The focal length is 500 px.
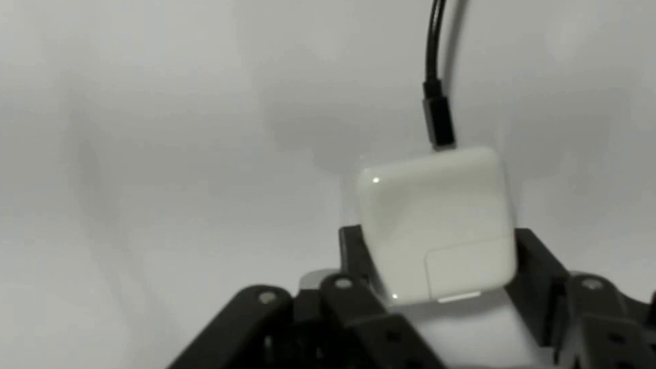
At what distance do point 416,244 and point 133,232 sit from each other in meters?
0.107

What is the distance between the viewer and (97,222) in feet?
0.621

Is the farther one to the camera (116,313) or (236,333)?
(116,313)

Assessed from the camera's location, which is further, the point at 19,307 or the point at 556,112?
the point at 19,307

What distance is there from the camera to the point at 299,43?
176mm

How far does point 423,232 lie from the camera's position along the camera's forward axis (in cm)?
14.7

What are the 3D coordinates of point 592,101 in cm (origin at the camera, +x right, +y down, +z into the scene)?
(9.3, -2.9, 17.2)

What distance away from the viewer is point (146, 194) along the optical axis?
18.7 cm

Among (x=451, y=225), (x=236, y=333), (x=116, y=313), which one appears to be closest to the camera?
(x=236, y=333)

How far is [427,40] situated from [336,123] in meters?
0.042

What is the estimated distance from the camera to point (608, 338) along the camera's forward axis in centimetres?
9.3

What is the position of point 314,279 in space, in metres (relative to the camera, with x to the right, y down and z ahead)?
(-0.005, 0.034, 0.176)

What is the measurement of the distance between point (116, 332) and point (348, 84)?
13.0 centimetres

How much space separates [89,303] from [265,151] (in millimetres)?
90

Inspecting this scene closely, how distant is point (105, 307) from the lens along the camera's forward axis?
0.633 ft

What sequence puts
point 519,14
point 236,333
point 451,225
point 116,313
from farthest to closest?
point 116,313 > point 519,14 > point 451,225 > point 236,333

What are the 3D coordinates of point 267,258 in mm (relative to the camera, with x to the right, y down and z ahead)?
(-23, 28, 187)

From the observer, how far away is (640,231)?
0.175 metres

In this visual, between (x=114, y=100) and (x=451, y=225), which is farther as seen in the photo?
(x=114, y=100)

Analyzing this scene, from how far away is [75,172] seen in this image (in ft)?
0.614

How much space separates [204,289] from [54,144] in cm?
7.6

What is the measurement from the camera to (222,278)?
0.620ft
